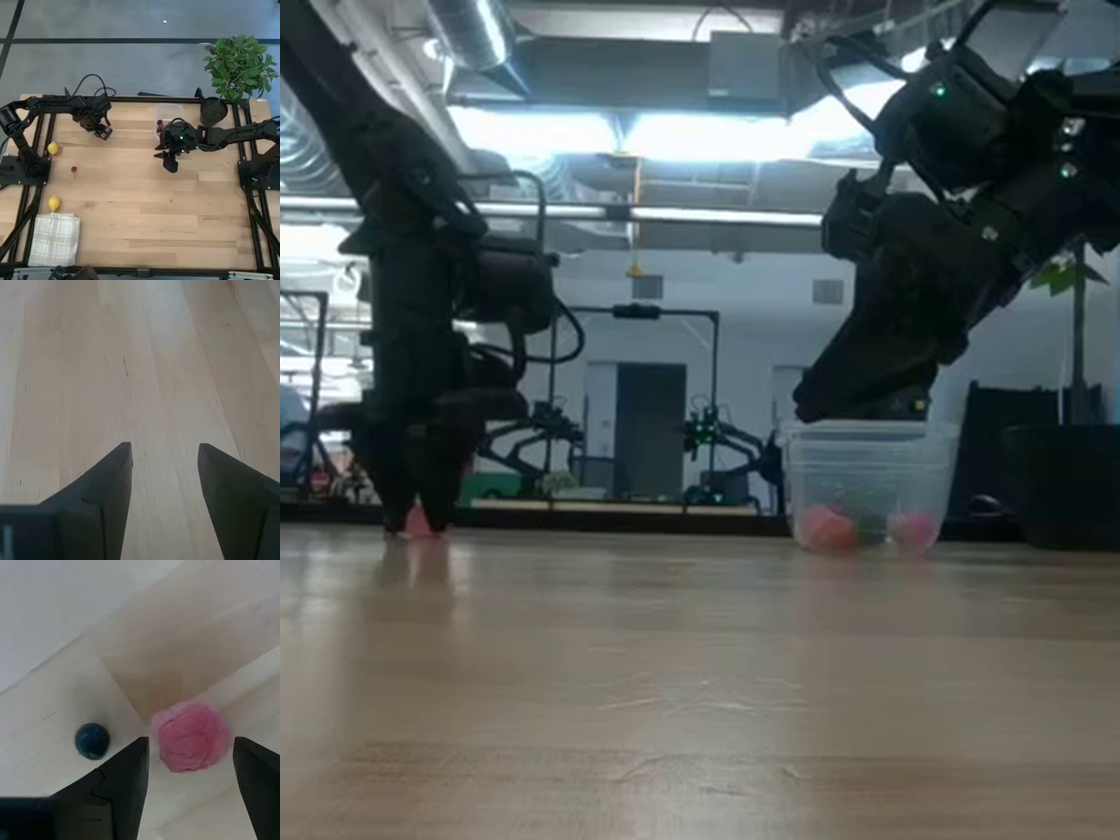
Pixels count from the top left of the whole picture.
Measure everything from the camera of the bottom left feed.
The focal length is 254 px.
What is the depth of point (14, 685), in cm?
11.1
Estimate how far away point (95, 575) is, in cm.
10.2
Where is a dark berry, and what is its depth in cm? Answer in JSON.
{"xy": [91, 740], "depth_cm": 11.3}
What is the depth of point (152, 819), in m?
0.125
